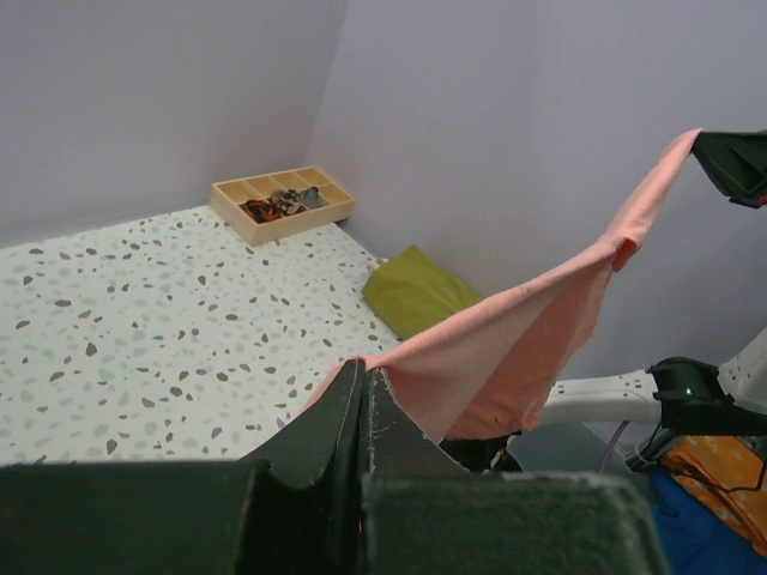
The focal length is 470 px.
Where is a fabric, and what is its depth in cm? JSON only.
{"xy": [414, 294], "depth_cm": 93.6}
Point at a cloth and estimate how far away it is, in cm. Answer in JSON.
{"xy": [701, 545], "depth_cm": 80.3}
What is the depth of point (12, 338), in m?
0.646
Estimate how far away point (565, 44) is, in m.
0.795
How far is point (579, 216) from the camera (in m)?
0.869
